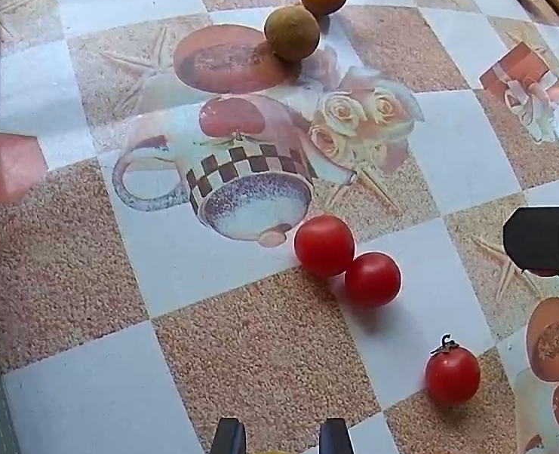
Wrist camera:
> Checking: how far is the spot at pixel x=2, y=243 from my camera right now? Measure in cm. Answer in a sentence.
The spot at pixel x=2, y=243 is at a depth of 13.9 cm.
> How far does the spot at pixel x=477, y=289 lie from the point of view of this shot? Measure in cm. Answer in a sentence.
The depth of the spot at pixel x=477, y=289 is 19.2 cm.
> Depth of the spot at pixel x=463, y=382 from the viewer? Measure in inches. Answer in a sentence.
The spot at pixel x=463, y=382 is at a depth of 6.1 in.
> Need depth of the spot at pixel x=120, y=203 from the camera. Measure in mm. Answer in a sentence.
The spot at pixel x=120, y=203 appears at a camera distance of 157 mm.
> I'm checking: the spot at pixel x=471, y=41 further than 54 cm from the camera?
Nope.
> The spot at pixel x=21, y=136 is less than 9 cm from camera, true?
Nope.
